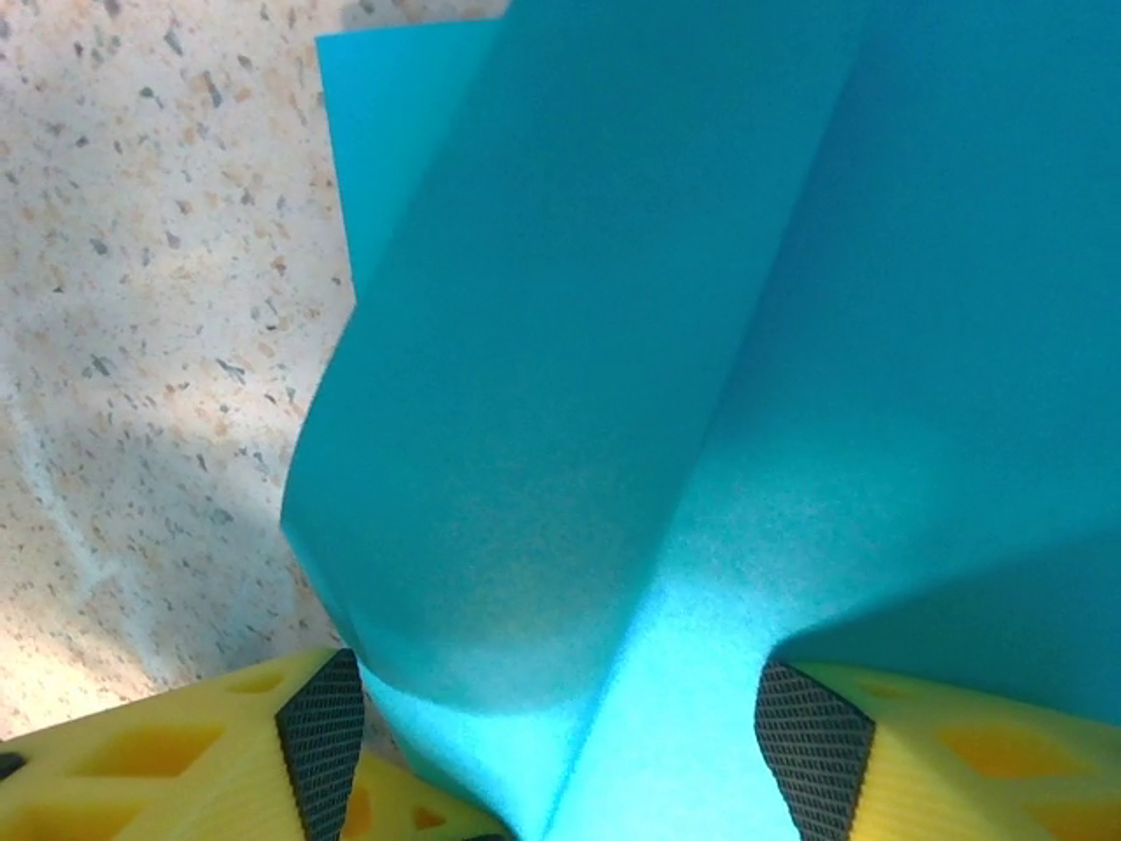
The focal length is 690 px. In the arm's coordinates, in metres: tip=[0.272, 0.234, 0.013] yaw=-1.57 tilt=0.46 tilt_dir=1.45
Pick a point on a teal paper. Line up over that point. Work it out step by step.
Teal paper: at (519, 395)
Spot straight below the gripper: (592, 652)
Error right in the image ≈ -0.010 m
Error up in the image ≈ 0.038 m
Image right, in the arm's axes = (cos(yaw), sin(yaw)) = (cos(-1.57), sin(-1.57)) = (0.001, -1.000)
Image up, in the arm's axes = (-sin(yaw), cos(yaw)) = (1.000, 0.001)
Move = error right * image right + error up * image up = -0.010 * (0.001, -1.000) + 0.038 * (1.000, 0.001) = (0.038, 0.010) m
Target = tip + move = (0.272, 0.234) + (0.038, 0.010) = (0.310, 0.244) m
Distance to move = sqrt(0.038^2 + 0.010^2) = 0.039 m
Lined up already (within 0.02 m)? 0.039 >= 0.02, so no
